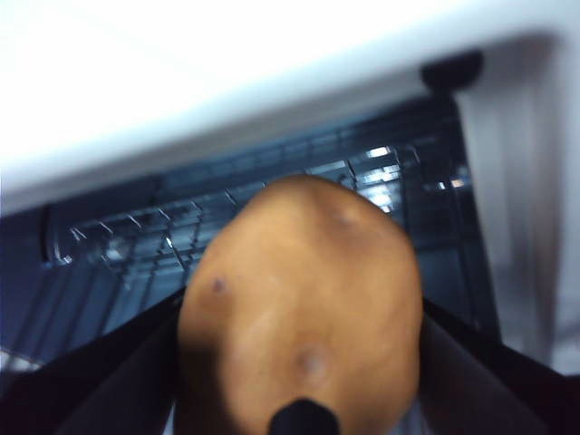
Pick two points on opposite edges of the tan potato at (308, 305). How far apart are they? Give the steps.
Real span ≈ 5.7 cm
Opposite edges: (183, 305), (420, 305)
Span in pixels = 420 − 183 = 237 px
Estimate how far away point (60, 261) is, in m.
0.275
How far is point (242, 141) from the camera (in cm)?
7.8
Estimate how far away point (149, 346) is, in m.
0.095
